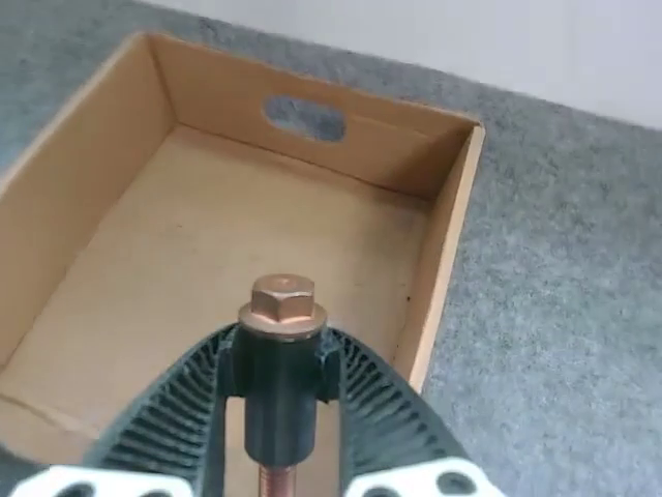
[INFO] the point at x=36, y=39 z-depth: 372 mm
[INFO] the point at x=506, y=97 depth estimate: 346 mm
[INFO] the point at x=455, y=303 range from camera: 261 mm
[INFO] the point at x=480, y=373 observed depth: 242 mm
[INFO] 3D distance between the point at x=455, y=303 and the point at x=36, y=39: 382 mm
[INFO] the point at x=160, y=320 depth: 248 mm
[INFO] viewer distance to the point at x=367, y=257: 276 mm
